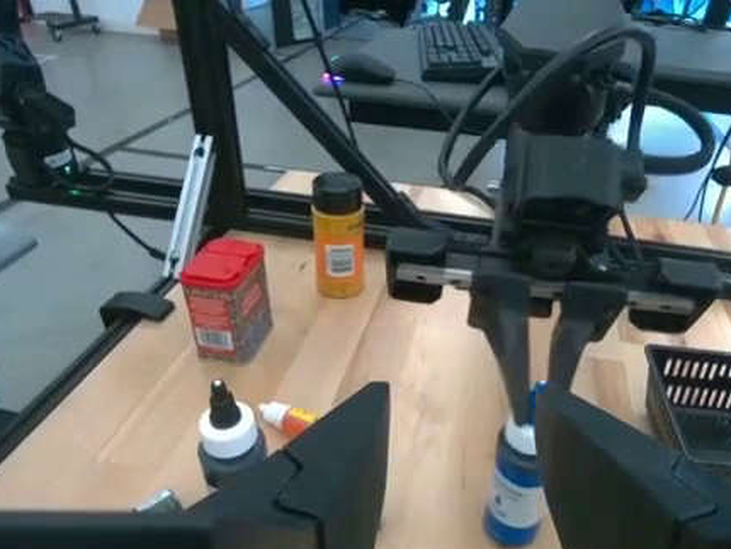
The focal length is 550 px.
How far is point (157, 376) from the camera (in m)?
0.43
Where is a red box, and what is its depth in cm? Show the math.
Pixel: (225, 279)
Edges: (218, 238), (234, 361)
Size in pixels = √((234 - 218)² + (361 - 238)²) = 124 px
Real size ≈ 10.0 cm
Distance from the camera = focal length · real size / size in pixels = 550 · 10.0 / 124 = 44.4 cm
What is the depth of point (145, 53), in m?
4.62
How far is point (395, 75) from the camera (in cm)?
93.9
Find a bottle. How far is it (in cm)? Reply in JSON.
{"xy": [232, 449], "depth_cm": 27.6}
